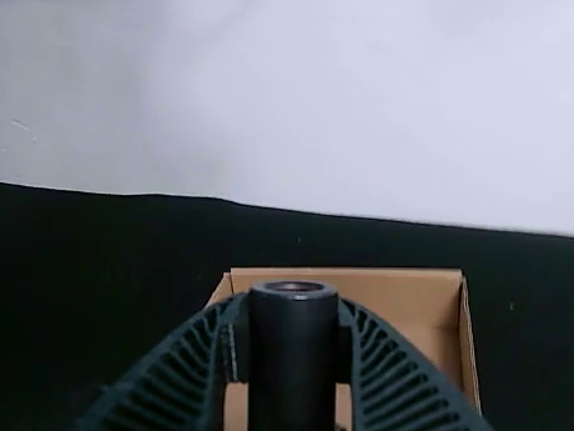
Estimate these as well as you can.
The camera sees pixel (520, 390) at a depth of 309 millimeters.
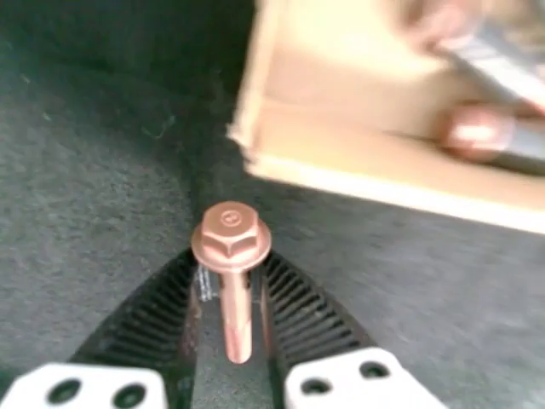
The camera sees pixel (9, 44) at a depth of 115 millimeters.
